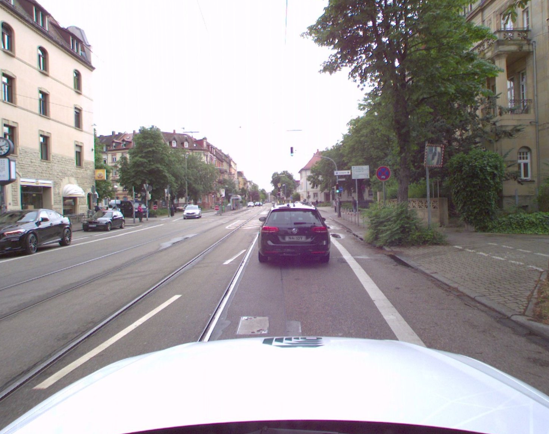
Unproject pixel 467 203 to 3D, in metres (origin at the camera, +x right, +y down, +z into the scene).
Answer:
(7.73, -0.54, 14.25)

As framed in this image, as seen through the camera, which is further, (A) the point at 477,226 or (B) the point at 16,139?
(B) the point at 16,139

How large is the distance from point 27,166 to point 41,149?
3025 mm

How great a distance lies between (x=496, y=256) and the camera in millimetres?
8945

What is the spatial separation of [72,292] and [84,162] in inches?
1276

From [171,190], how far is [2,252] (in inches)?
1873

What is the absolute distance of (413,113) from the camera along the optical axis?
14376mm

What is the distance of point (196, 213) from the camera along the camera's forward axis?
130 feet

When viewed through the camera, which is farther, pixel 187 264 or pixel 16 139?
pixel 16 139

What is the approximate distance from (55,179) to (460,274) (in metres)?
32.1

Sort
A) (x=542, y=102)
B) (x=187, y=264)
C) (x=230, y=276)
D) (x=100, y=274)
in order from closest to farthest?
(x=230, y=276) → (x=100, y=274) → (x=187, y=264) → (x=542, y=102)

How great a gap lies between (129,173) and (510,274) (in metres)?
57.5

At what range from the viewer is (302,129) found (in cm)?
3650

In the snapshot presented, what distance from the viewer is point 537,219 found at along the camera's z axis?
43.3 ft

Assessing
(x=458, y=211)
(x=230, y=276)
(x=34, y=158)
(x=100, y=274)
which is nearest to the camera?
(x=230, y=276)

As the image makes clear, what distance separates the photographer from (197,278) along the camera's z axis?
749 cm

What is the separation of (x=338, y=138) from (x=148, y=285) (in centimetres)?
4753

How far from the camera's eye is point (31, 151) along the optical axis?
27552 mm

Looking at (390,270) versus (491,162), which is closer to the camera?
(390,270)

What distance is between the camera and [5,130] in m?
25.4

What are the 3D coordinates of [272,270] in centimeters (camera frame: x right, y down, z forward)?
(-3, 116, 817)

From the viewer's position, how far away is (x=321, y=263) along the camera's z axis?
27.9ft

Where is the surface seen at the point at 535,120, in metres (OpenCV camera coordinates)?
(13.89, -5.09, 18.60)
